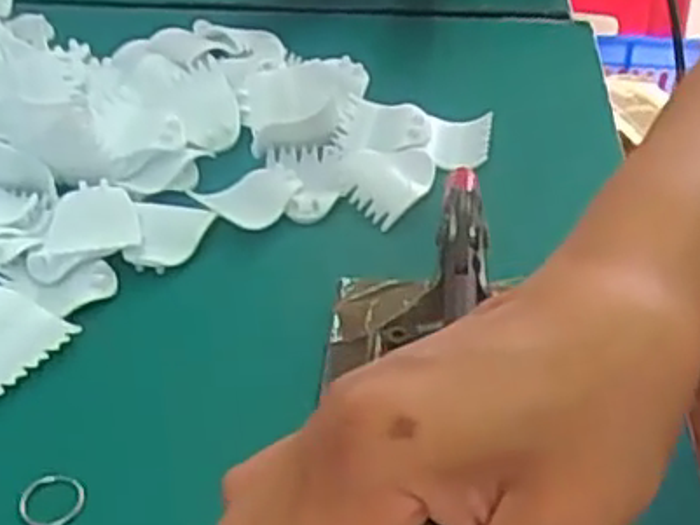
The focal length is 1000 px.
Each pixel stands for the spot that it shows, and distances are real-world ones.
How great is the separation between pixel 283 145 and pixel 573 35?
205 millimetres

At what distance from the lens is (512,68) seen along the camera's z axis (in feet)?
1.901

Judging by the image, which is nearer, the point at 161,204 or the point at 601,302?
the point at 601,302

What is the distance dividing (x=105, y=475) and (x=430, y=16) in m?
0.342

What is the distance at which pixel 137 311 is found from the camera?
40.3cm

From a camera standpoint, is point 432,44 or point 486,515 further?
point 432,44

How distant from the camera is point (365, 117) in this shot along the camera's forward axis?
0.484 m

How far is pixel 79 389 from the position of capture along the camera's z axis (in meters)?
0.374

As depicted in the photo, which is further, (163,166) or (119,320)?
(163,166)

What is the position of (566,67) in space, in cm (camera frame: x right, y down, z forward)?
(12.8, -11.6, 58.6)

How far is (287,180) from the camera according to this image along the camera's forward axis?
452mm

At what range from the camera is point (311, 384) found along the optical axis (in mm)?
382

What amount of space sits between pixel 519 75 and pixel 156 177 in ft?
0.780

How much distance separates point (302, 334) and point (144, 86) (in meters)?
0.166

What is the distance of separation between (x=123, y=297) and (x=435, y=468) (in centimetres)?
23.9

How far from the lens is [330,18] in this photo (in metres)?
0.576

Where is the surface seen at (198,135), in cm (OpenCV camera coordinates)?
(-6.9, -5.8, 46.4)

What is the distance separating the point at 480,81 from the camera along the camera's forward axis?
1.910 feet

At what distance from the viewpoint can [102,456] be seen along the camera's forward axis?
35.5cm

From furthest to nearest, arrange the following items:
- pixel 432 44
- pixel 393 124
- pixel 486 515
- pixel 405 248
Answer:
pixel 432 44 > pixel 393 124 > pixel 405 248 > pixel 486 515

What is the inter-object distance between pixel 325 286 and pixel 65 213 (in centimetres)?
11.3

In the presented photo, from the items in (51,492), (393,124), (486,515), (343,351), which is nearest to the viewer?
(486,515)

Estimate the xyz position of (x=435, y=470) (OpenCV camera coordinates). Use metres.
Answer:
(0.017, 0.041, 0.197)
